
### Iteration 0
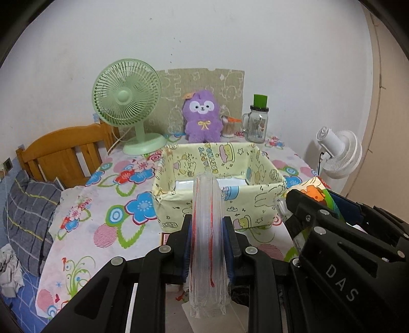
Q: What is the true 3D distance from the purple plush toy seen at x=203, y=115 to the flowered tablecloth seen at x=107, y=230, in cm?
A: 46.1 cm
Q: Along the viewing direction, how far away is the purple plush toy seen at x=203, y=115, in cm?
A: 52.5 cm
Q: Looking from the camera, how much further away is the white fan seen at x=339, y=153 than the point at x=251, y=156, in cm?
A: 24.7 cm

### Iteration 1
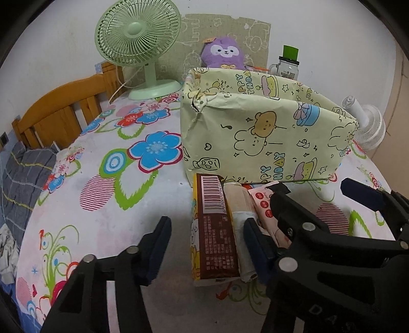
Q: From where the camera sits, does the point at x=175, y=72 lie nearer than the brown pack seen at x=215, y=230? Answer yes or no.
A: no
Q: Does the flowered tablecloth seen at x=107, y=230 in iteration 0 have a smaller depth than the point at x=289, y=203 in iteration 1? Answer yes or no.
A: no
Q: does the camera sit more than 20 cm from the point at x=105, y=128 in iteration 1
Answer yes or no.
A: yes
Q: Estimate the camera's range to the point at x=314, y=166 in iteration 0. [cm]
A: 86.6 cm
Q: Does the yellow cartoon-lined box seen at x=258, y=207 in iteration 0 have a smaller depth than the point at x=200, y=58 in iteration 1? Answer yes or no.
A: yes
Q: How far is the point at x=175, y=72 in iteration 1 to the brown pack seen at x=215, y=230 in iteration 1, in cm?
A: 59.4 cm
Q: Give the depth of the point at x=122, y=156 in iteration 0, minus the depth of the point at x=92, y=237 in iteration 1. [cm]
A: 37.9 cm
